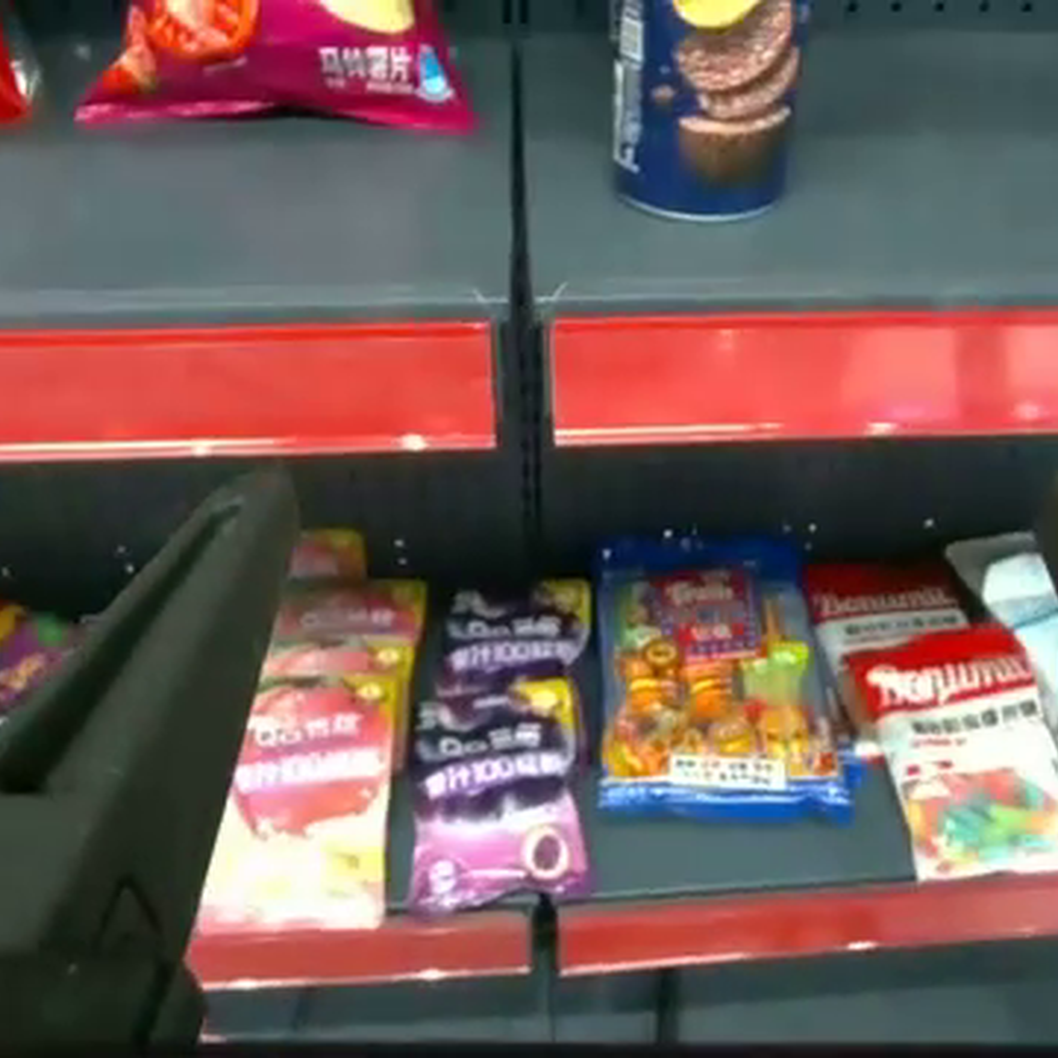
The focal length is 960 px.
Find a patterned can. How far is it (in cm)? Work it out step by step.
Position in the image: (709, 54)
Opposite edges: (615, 110), (792, 110)
Size in the image = 792 - 615 = 177 px
Real size ~ 6.3 cm
Distance from the camera = focal length * real size / size in the image = 960 * 6.3 / 177 = 34.2 cm
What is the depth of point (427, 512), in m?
0.750
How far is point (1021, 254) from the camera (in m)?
0.335
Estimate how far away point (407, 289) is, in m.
0.305
